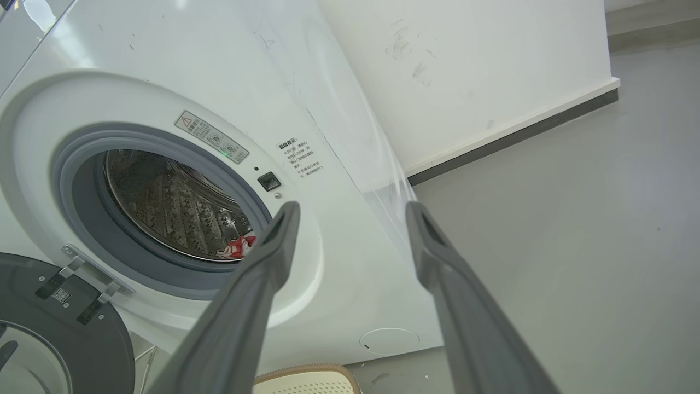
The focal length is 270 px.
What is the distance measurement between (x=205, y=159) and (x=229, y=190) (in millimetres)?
48

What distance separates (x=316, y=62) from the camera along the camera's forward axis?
1.264 feet

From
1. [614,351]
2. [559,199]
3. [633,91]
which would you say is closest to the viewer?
[614,351]

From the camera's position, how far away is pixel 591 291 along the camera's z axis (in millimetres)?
481

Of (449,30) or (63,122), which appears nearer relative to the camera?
(63,122)

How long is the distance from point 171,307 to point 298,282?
0.291 m

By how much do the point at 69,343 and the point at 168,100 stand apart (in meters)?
0.460

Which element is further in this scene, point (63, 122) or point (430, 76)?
point (430, 76)

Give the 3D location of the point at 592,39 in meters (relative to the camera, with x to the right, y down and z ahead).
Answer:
(0.682, -0.425, 0.709)

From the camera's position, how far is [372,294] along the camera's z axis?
43.2 centimetres

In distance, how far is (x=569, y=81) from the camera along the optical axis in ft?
2.541

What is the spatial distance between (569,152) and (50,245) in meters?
1.216

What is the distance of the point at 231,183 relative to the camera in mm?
344

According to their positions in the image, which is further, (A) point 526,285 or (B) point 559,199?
(B) point 559,199

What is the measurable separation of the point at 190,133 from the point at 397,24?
0.655m

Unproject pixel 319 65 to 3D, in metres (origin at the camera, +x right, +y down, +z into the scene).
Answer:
(-0.041, -0.185, 0.392)

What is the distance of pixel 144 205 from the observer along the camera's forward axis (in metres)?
0.588

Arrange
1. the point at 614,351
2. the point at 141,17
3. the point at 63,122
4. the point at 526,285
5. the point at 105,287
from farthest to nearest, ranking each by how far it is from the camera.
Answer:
1. the point at 526,285
2. the point at 105,287
3. the point at 614,351
4. the point at 63,122
5. the point at 141,17

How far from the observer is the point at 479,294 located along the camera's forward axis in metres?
0.070

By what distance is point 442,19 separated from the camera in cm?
71.2

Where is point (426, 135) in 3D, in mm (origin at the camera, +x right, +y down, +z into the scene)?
(267, -192, 909)

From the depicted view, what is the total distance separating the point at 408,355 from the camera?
1.844ft

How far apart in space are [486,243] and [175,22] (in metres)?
0.732
